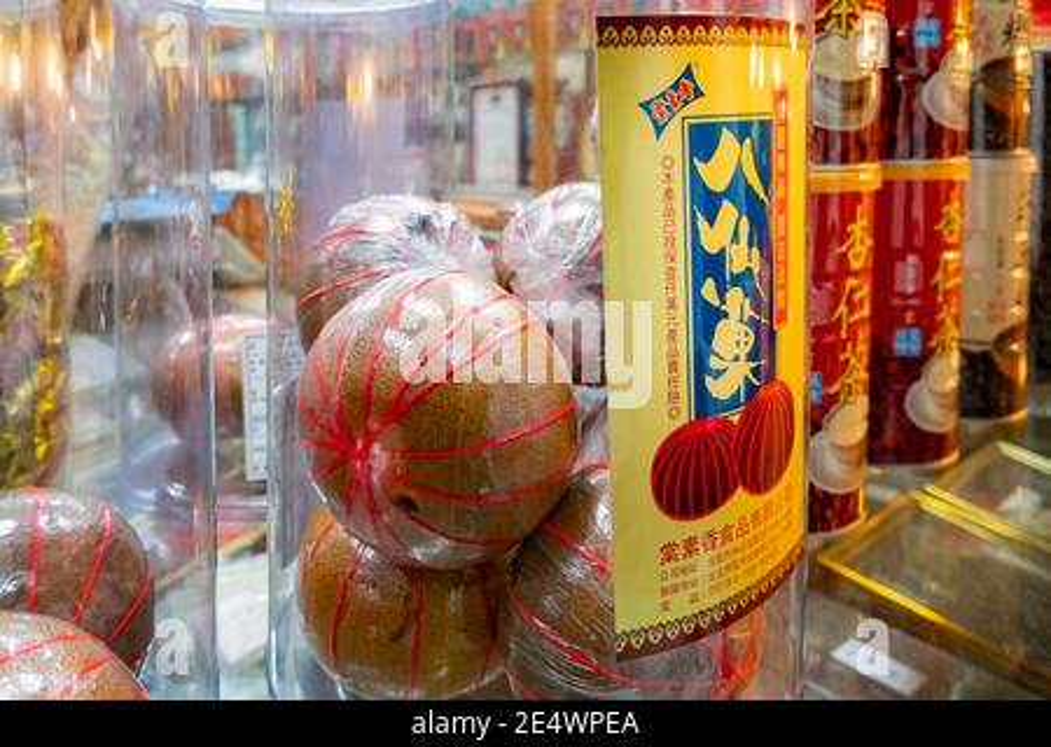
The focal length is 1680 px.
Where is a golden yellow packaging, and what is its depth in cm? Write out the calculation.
Location: (701, 313)
Edge pixels: (701, 636), (706, 19)
Apparent span = sqrt((706 - 701)^2 + (636 - 19)^2) = 617 px
Physical span ≈ 18.2 cm
Distance = focal length * physical span / apparent span = 1680 * 18.2 / 617 = 49.6 cm
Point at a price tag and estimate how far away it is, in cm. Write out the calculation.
Location: (879, 668)
Edge pixels: (839, 647), (923, 685)
Apparent span = sqrt((923 - 839)^2 + (685 - 647)^2) = 92 px
Physical span ≈ 3.5 cm
Distance = focal length * physical span / apparent span = 1680 * 3.5 / 92 = 63.9 cm
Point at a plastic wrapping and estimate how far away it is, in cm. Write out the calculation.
Location: (437, 419)
Edge pixels: (400, 274), (475, 561)
Apparent span = sqrt((475 - 400)^2 + (561 - 274)^2) = 297 px
Physical span ≈ 8.8 cm
Distance = focal length * physical span / apparent span = 1680 * 8.8 / 297 = 49.8 cm
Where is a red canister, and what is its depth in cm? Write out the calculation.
Location: (841, 341)
Edge pixels: (832, 528), (846, 169)
Apparent span = sqrt((846 - 832)^2 + (528 - 169)^2) = 359 px
Physical span ≈ 15.1 cm
Distance = focal length * physical span / apparent span = 1680 * 15.1 / 359 = 70.7 cm
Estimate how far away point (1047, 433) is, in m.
0.830
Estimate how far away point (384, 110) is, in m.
0.661
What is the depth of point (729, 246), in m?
0.493
